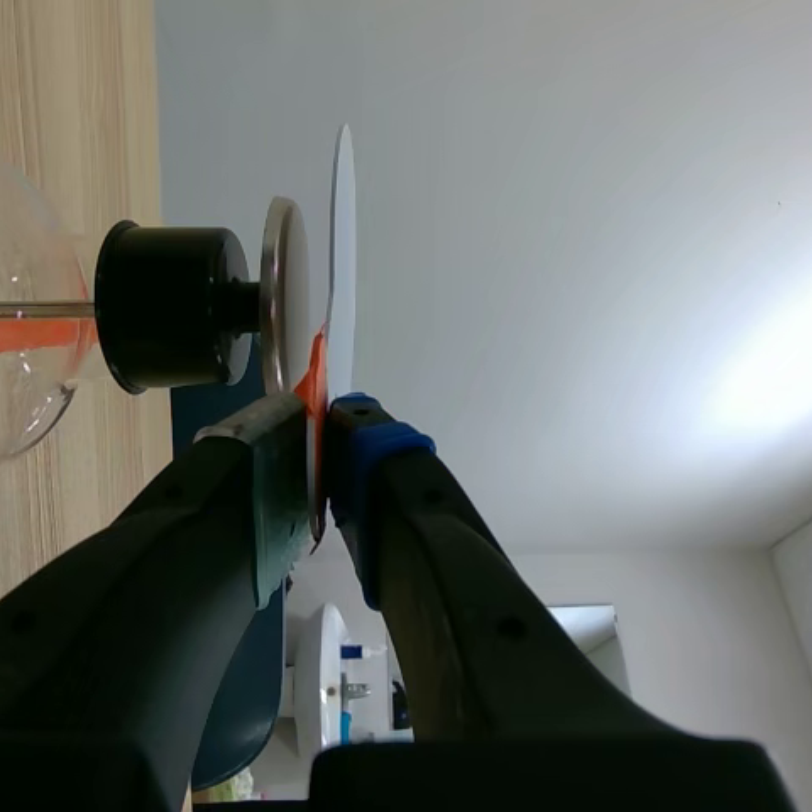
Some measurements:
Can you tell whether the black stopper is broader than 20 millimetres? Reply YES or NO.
YES

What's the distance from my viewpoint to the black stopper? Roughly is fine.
140 millimetres

